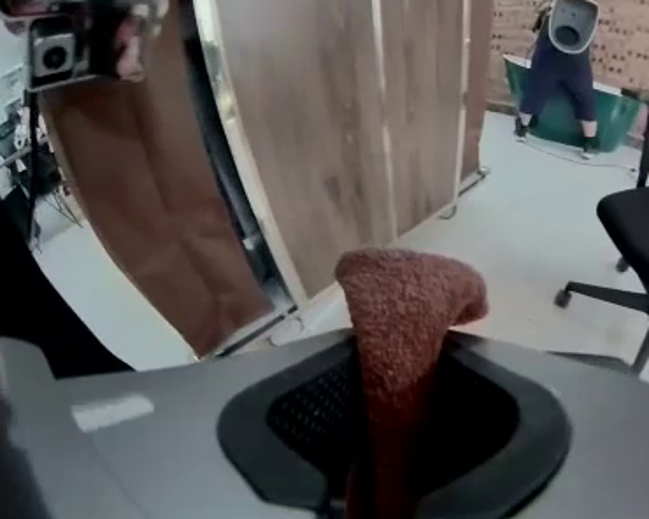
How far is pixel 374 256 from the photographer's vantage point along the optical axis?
9.6cm

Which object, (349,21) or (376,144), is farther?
(376,144)

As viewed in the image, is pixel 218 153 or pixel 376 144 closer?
pixel 218 153

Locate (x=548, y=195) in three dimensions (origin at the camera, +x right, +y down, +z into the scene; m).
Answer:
(1.251, -0.312, 1.114)

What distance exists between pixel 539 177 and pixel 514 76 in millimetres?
1055

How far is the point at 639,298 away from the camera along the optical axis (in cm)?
47.1

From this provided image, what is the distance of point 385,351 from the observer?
0.288 feet

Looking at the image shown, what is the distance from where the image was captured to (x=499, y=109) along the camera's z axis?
7.125 ft

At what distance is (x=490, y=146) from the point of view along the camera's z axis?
1.641 m

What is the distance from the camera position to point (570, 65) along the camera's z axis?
885 mm

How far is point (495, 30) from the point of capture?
1.646 metres

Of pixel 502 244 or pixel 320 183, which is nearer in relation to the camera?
pixel 320 183

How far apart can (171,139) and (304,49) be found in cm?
29.3

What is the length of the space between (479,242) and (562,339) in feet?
1.730

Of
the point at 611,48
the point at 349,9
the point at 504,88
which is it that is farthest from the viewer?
the point at 504,88

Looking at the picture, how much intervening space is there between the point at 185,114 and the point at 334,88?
295mm

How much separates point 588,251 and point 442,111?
3.042ft

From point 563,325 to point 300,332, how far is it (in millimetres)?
897

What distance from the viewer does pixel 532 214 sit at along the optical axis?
1.047 m

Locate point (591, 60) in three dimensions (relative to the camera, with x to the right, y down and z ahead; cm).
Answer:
(227.0, -167.1, 108.4)

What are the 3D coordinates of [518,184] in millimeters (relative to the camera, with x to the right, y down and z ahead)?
(1132, -404, 1234)

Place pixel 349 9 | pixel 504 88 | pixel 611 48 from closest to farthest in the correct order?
pixel 349 9, pixel 611 48, pixel 504 88

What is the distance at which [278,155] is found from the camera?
51.5 cm
